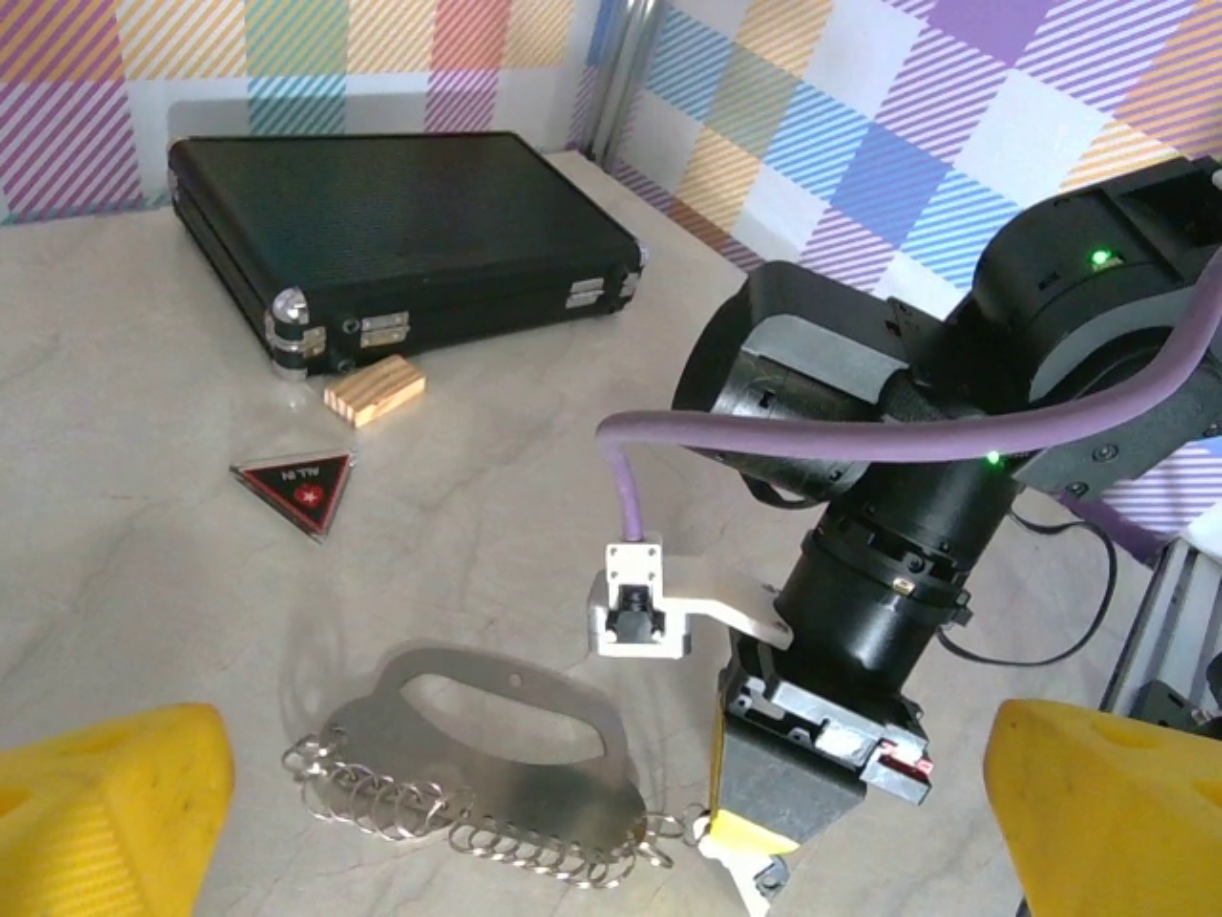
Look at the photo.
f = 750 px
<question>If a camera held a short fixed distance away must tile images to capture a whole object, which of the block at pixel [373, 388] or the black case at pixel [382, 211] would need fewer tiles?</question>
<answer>the block</answer>
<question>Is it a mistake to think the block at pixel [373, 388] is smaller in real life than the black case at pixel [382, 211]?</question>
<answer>no</answer>
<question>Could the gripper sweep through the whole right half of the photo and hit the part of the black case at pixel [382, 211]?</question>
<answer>no</answer>
